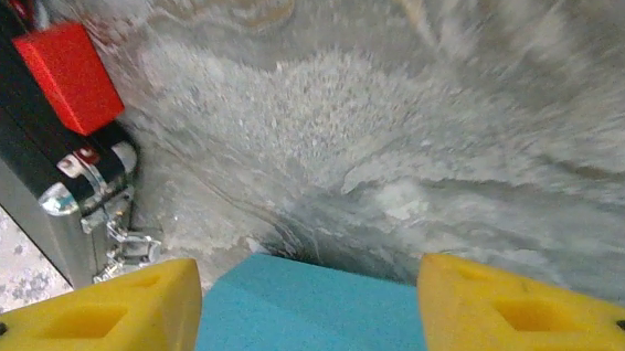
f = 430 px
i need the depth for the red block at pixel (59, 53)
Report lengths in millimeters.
Approximately 237 mm

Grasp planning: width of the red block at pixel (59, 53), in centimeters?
Approximately 3.9 cm

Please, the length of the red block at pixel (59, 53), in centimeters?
Approximately 6.3 cm

